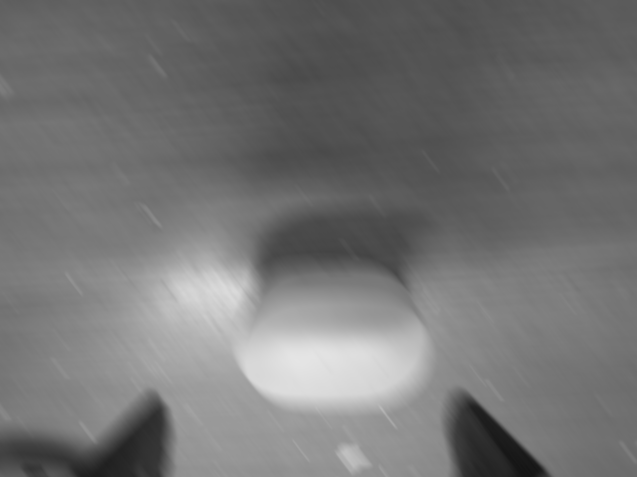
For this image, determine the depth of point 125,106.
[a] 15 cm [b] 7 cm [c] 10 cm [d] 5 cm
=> c
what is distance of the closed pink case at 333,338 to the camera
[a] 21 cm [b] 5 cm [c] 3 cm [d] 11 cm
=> d
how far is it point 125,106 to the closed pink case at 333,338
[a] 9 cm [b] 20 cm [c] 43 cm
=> a
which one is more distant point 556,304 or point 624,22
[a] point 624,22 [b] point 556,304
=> b
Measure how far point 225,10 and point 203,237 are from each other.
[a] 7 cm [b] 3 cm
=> a
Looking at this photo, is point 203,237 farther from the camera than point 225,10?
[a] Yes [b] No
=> a
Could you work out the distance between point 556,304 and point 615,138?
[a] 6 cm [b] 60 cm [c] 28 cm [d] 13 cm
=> a
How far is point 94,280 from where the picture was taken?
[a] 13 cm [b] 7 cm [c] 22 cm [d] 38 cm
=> a
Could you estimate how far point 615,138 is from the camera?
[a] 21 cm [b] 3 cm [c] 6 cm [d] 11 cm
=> d
